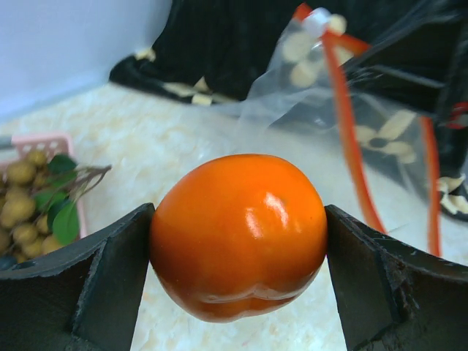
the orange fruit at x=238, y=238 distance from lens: 9.9 cm
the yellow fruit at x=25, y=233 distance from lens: 29.4 cm
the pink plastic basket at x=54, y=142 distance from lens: 35.9 cm
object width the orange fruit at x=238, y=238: 7.4 cm
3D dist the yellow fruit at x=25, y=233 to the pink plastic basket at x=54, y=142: 12.1 cm
